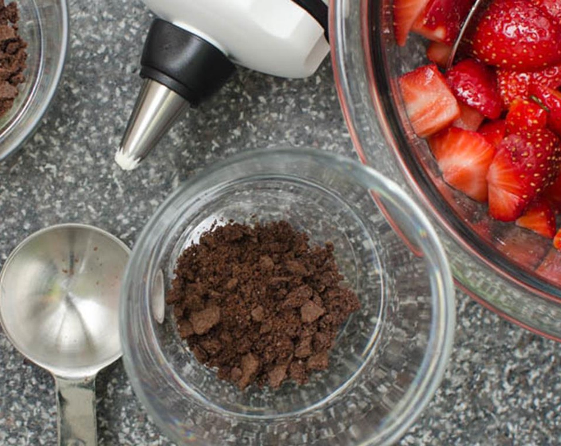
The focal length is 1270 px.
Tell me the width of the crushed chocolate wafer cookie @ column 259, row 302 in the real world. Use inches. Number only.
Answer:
1.8
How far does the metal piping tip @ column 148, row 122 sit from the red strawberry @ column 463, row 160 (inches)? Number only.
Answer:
3.4
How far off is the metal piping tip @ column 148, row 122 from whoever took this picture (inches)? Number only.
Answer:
13.7
